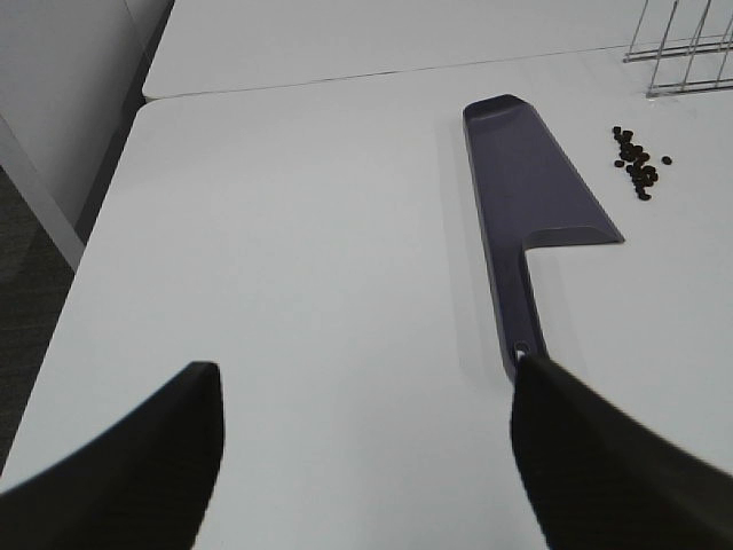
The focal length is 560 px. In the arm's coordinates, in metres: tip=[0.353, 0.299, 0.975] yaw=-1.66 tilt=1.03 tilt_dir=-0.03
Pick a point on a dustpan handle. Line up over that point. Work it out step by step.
Dustpan handle: pixel (518, 321)
Where the gripper would land: below the picture
Error right in the picture ≈ 0.102 m
Error up in the picture ≈ 0.175 m
Picture right, in the arm's axes = (cos(yaw), sin(yaw)) = (cos(-1.66), sin(-1.66)) = (-0.089, -0.996)
Picture up, in the arm's axes = (-sin(yaw), cos(yaw)) = (0.996, -0.089)
Move = error right × picture right + error up × picture up = 0.102 × (-0.089, -0.996) + 0.175 × (0.996, -0.089) = (0.165, -0.117) m
Target = tip + move = (0.353, 0.299) + (0.165, -0.117) = (0.518, 0.182) m
Distance to move = √(0.165² + (-0.117)²) = 0.202 m
Lined up before moving (within 0.02 m)? 0.202 ≥ 0.02, so no
